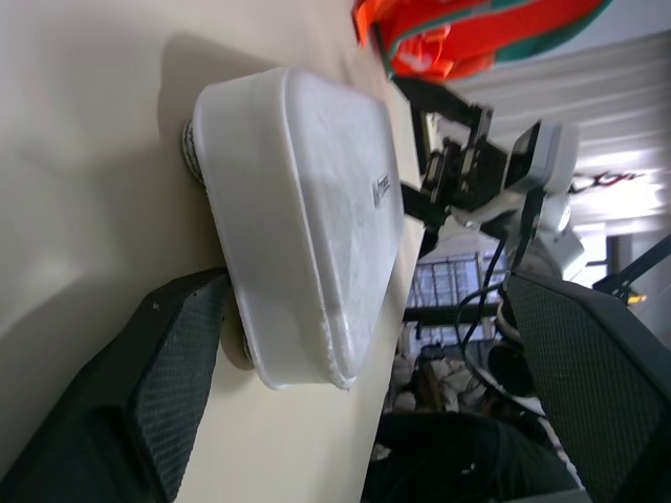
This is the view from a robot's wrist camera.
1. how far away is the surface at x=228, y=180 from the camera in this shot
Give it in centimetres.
About 8.9cm.
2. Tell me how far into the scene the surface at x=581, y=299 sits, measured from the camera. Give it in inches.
About 2.9in.
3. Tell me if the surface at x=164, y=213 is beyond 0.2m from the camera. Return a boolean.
False
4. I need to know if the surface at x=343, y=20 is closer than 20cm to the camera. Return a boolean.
False
